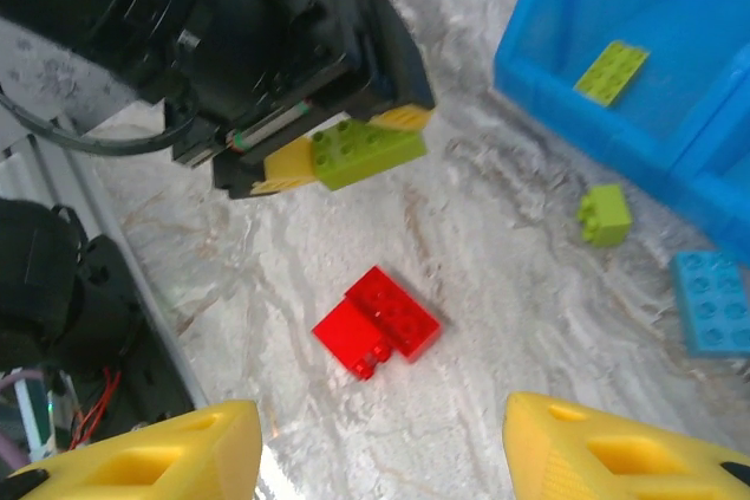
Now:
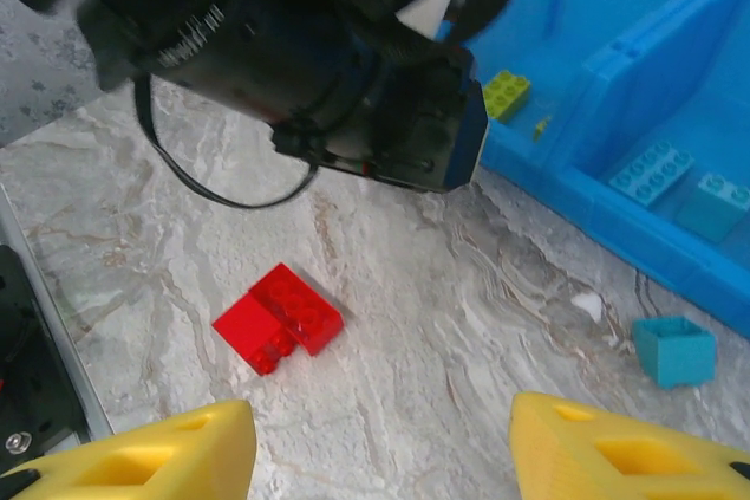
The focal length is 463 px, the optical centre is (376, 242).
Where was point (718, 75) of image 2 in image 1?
out of view
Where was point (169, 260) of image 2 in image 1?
[259, 254]
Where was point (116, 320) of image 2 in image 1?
[214, 316]
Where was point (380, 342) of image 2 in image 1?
[479, 351]
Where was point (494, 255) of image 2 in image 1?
[600, 260]
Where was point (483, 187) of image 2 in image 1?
[587, 180]
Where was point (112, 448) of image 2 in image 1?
on the gripper
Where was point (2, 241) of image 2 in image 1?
[101, 230]
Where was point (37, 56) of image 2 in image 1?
hidden
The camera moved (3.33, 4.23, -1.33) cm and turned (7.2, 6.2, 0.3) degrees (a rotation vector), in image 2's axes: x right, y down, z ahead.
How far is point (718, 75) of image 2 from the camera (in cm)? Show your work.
Match in image 1: out of view, so can't triangulate
Estimated depth ≈ 39.4 cm
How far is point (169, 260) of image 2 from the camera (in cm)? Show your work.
Match in image 1: (259, 254)
Lens distortion: small
Corrected for the turn = (259, 254) rotated by (-7.2, -6.2, -0.3) degrees = (202, 315)
Disparity in y = 315 − 260 = 55 px
Pixels from centre = 315 − 242 = 73 px
Depth = (focal length × move down − pixels from centre × move ahead) / disparity = (463 × 4.23 − 73 × (-1.33)) / 55 = (1958.49 − (-97.09)) / 55 = 2055.58 / 55 = 37.4 cm
